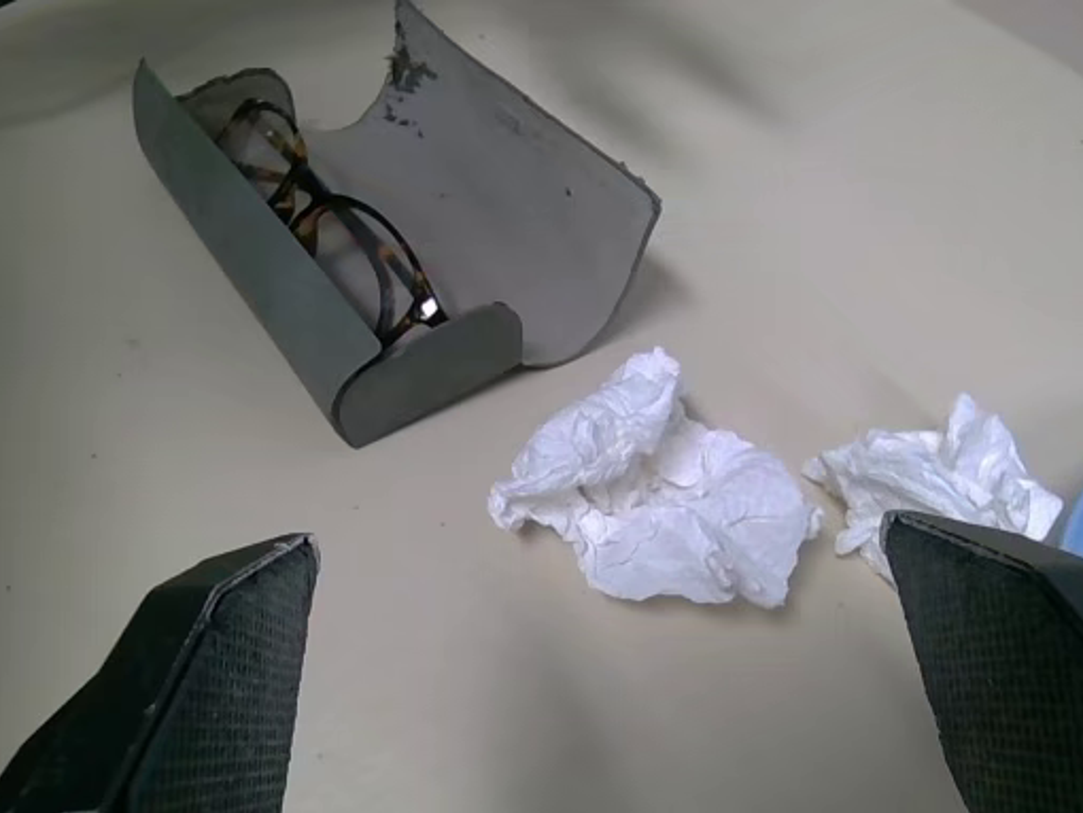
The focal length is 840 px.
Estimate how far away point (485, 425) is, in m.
0.236
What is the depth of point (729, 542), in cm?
19.9
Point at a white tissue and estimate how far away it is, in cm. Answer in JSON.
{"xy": [667, 508], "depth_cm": 20.3}
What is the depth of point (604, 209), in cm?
27.0
